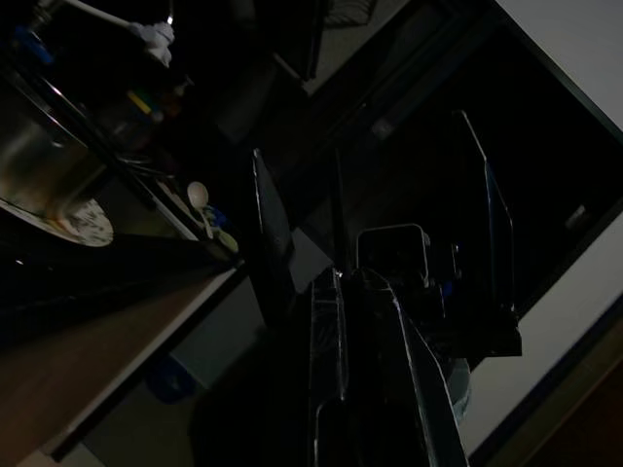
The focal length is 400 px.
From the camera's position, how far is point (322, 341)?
73mm

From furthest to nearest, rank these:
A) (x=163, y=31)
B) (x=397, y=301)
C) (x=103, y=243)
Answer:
(x=163, y=31) > (x=103, y=243) > (x=397, y=301)

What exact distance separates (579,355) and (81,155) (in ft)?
4.64

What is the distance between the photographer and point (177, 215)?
945 millimetres

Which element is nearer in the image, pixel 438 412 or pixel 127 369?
pixel 438 412

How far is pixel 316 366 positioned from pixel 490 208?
0.11 m

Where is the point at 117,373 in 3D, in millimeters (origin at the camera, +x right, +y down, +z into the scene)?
(-474, 345, 947)

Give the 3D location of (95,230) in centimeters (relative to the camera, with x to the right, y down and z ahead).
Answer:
(-24.6, -0.1, 44.5)

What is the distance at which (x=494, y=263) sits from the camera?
0.15 m

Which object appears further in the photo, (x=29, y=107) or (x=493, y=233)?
(x=29, y=107)

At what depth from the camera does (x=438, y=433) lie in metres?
0.06

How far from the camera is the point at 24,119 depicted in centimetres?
32.1

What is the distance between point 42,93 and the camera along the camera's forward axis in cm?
32.2

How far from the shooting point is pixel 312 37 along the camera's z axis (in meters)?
0.97

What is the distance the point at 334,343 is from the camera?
73 millimetres

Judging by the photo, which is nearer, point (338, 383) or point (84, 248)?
point (338, 383)

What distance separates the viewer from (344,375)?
0.07 meters

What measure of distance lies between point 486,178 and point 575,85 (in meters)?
1.37

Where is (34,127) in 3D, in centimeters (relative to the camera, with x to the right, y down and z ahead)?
(-23.1, -8.5, 32.5)

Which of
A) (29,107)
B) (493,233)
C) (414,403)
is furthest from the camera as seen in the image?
(29,107)

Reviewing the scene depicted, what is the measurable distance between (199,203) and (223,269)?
0.30m

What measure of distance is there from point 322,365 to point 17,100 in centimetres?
36.9

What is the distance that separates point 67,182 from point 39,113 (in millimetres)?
65
